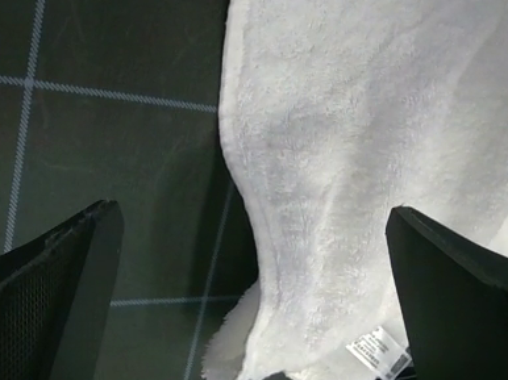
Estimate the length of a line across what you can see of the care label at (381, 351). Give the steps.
Physical size ≈ 2.6 cm
Edges: (367, 366), (394, 339)
Size in pixels = √((394 − 367)² + (366 − 339)²) = 38 px
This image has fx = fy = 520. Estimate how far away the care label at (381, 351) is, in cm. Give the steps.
Distance from the camera = focal length × physical size ÷ size in pixels = 520 × 2.6 ÷ 38 = 35.6 cm
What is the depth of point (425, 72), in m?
0.275
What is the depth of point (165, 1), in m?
0.230
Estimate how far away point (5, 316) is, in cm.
8.1
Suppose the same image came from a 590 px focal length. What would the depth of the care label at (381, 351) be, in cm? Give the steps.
Distance from the camera = focal length × physical size ÷ size in pixels = 590 × 2.6 ÷ 38 = 40.4 cm
